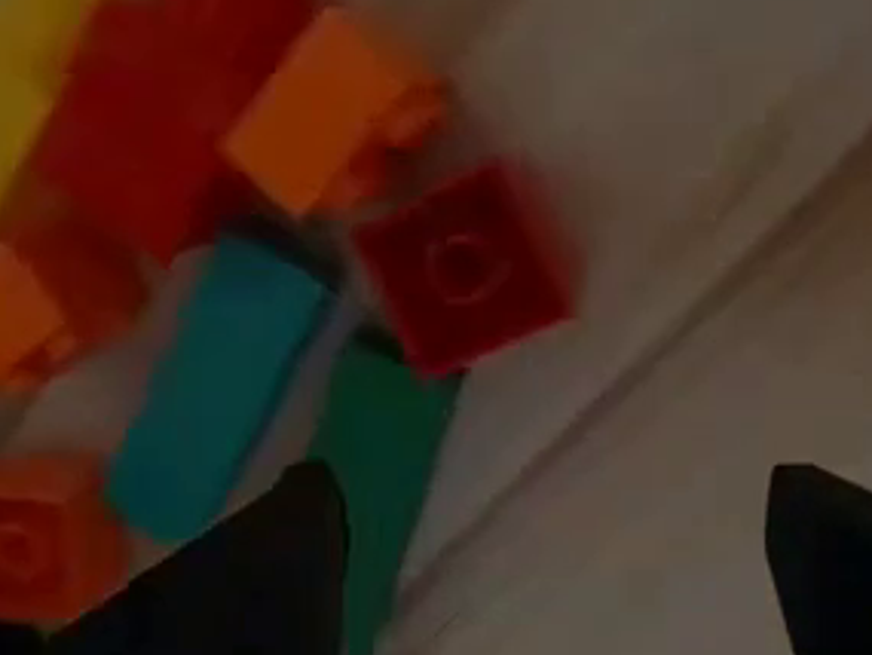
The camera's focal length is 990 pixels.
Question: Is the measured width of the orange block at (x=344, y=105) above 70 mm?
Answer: no

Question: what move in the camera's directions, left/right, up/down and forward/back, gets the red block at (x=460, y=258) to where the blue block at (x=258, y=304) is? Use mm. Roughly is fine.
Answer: left by 41, then down by 8, then forward by 16

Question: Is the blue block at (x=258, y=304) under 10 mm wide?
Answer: no

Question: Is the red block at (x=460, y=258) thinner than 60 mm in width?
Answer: yes

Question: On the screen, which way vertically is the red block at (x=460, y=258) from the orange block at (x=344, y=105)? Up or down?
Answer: down

